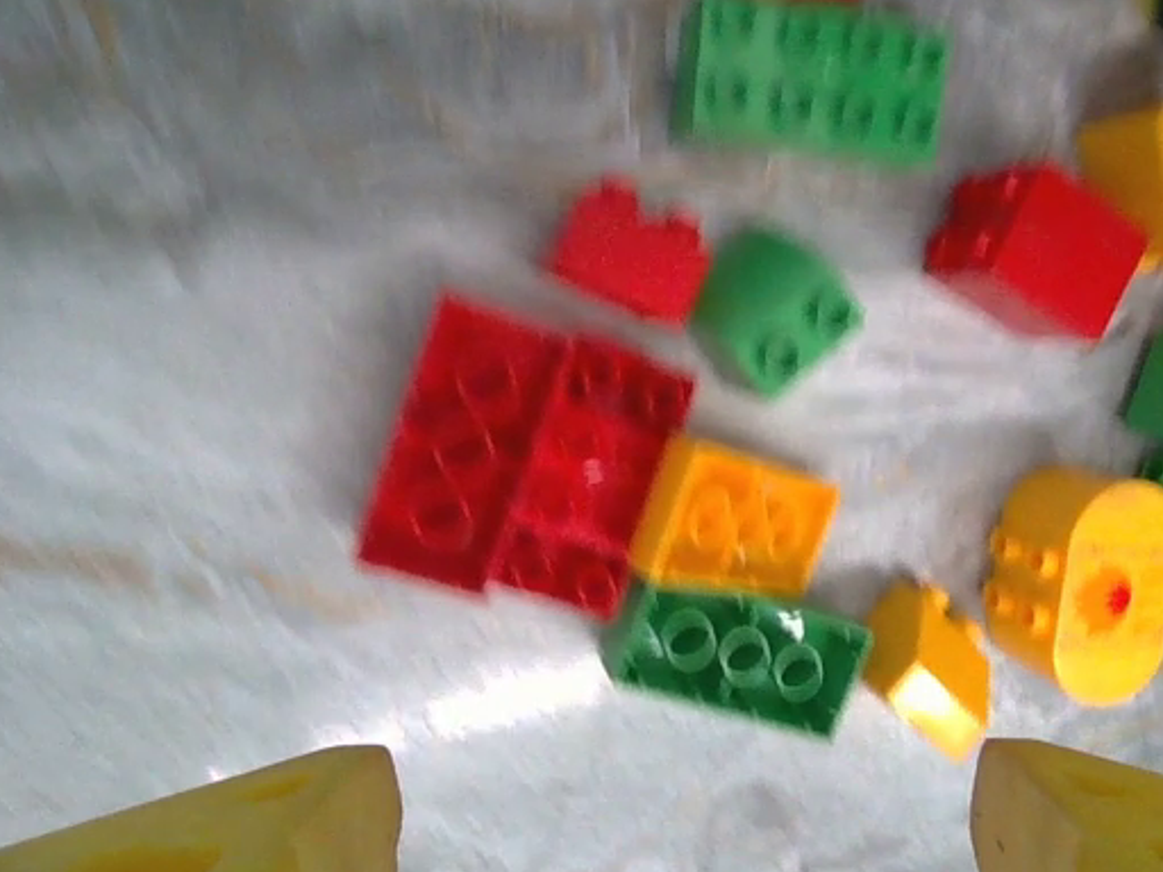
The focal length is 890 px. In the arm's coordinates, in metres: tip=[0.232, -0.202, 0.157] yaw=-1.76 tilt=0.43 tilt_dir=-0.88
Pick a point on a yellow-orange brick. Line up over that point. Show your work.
Yellow-orange brick: pixel (732, 523)
Where the gripper would land: (538, 547)
Error right in the picture ~ 0.046 m
Error up in the picture ~ 0.004 m
Picture right, in the arm's axes = (cos(yaw), sin(yaw)) = (cos(-1.76), sin(-1.76)) = (-0.188, -0.982)
Picture up, in the arm's axes = (-sin(yaw), cos(yaw)) = (0.982, -0.188)
Move = error right * picture right + error up * picture up = 0.046 * (-0.188, -0.982) + 0.004 * (0.982, -0.188) = (-0.005, -0.046) m
Target = tip + move = (0.232, -0.202) + (-0.005, -0.046) = (0.227, -0.248) m
Distance to move = sqrt((-0.005)**2 + (-0.046)**2) = 0.046 m
Lined up already (within 0.02 m)? 0.046 >= 0.02, so no
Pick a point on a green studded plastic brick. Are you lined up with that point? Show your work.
Green studded plastic brick: pixel (762, 659)
Where the gripper would land: (538, 547)
Error right in the picture ~ 0.056 m
Error up in the picture ~ -0.034 m
Picture right, in the arm's axes = (cos(yaw), sin(yaw)) = (cos(-1.76), sin(-1.76)) = (-0.188, -0.982)
Picture up, in the arm's axes = (-sin(yaw), cos(yaw)) = (0.982, -0.188)
Move = error right * picture right + error up * picture up = 0.056 * (-0.188, -0.982) + (-0.034) * (0.982, -0.188) = (-0.044, -0.049) m
Target = tip + move = (0.232, -0.202) + (-0.044, -0.049) = (0.188, -0.251) m
Distance to move = sqrt((-0.044)**2 + (-0.049)**2) = 0.066 m
Lined up (within 0.02 m)? 0.066 >= 0.02, so no
